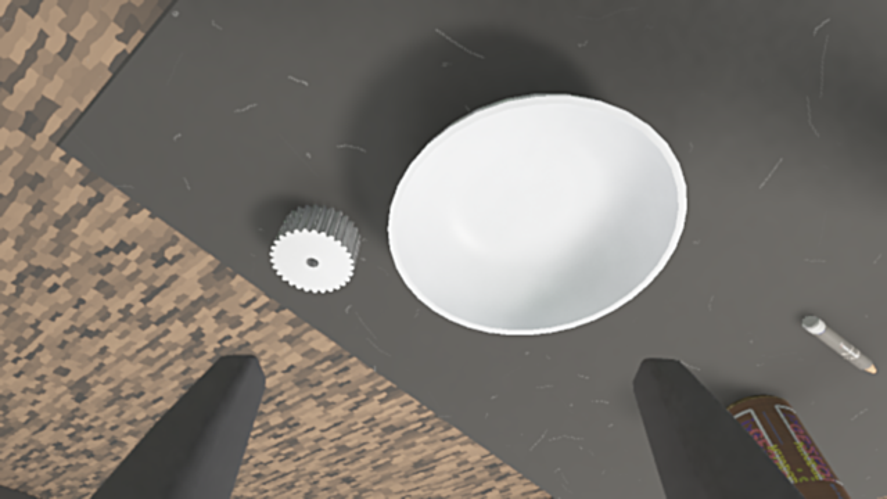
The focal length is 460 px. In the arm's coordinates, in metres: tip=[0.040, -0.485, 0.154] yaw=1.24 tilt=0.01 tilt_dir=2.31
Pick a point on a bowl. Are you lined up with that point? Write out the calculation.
Bowl: pixel (537, 214)
Spot straight below the gripper: (448, 135)
Error right in the image: about 0.050 m
Error up in the image: about -0.058 m
Image right, in the arm's axes = (cos(yaw), sin(yaw)) = (cos(1.24), sin(1.24)) = (0.325, 0.946)
Image up, in the arm's axes = (-sin(yaw), cos(yaw)) = (-0.946, 0.325)
Move = error right * image right + error up * image up = 0.050 * (0.325, 0.946) + (-0.058) * (-0.946, 0.325) = (0.071, 0.028) m
Goal = tip + move = (0.040, -0.485) + (0.071, 0.028) = (0.111, -0.457) m
Distance to move = sqrt(0.071^2 + 0.028^2) = 0.076 m
Lined up (within 0.02 m)? 0.076 >= 0.02, so no
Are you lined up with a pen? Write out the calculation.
Pen: pixel (837, 343)
Spot straight below the gripper: (448, 135)
Error right in the image: about 0.265 m
Error up in the image: about -0.159 m
Image right, in the arm's axes = (cos(yaw), sin(yaw)) = (cos(1.24), sin(1.24)) = (0.325, 0.946)
Image up, in the arm's axes = (-sin(yaw), cos(yaw)) = (-0.946, 0.325)
Move = error right * image right + error up * image up = 0.265 * (0.325, 0.946) + (-0.159) * (-0.946, 0.325) = (0.237, 0.199) m
Goal = tip + move = (0.040, -0.485) + (0.237, 0.199) = (0.277, -0.286) m
Distance to move = sqrt(0.237^2 + 0.199^2) = 0.309 m
Lined up (within 0.02 m)? 0.309 >= 0.02, so no
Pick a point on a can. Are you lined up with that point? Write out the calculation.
Can: pixel (789, 445)
Spot straight below the gripper: (448, 135)
Error right in the image: about 0.246 m
Error up in the image: about -0.231 m
Image right, in the arm's axes = (cos(yaw), sin(yaw)) = (cos(1.24), sin(1.24)) = (0.325, 0.946)
Image up, in the arm's axes = (-sin(yaw), cos(yaw)) = (-0.946, 0.325)
Move = error right * image right + error up * image up = 0.246 * (0.325, 0.946) + (-0.231) * (-0.946, 0.325) = (0.298, 0.158) m
Goal = tip + move = (0.040, -0.485) + (0.298, 0.158) = (0.338, -0.327) m
Distance to move = sqrt(0.298^2 + 0.158^2) = 0.337 m
Lined up (within 0.02 m)? 0.337 >= 0.02, so no
